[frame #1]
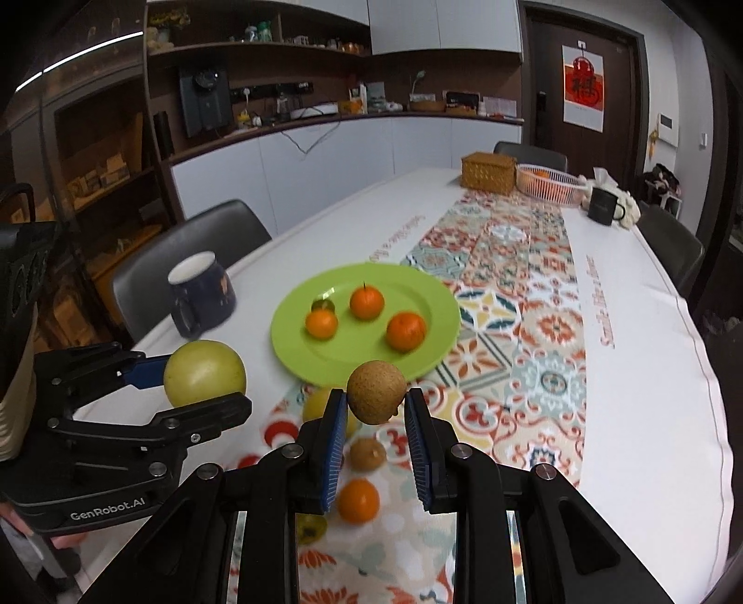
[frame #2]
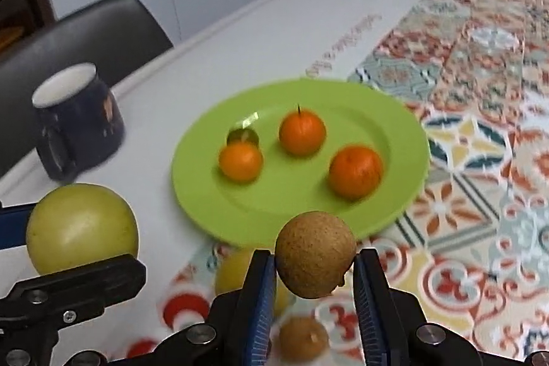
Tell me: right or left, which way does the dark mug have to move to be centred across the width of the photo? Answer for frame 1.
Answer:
right
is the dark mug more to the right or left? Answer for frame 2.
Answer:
left
